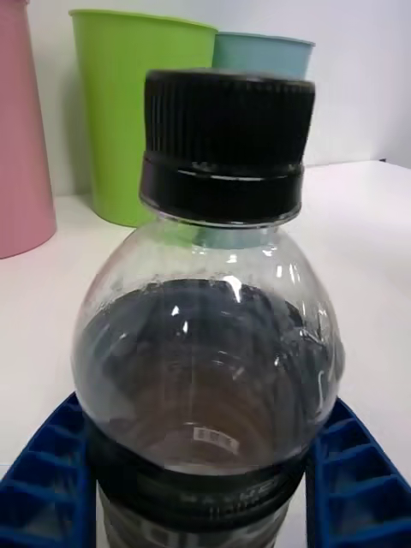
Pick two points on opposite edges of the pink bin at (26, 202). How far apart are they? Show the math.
True size ~ 21.2 cm
Edge pixels: (27, 21), (27, 250)
Apparent size = 250 - 21 = 229 px
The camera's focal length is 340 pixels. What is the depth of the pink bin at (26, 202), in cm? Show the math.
Distance = focal length * true size / apparent size = 340 * 21.2 / 229 = 31.5 cm
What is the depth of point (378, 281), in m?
0.36
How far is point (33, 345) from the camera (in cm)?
24.3
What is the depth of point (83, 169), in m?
0.51
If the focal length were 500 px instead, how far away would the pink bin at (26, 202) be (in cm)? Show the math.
Distance = focal length * true size / apparent size = 500 * 21.2 / 229 = 46.3 cm
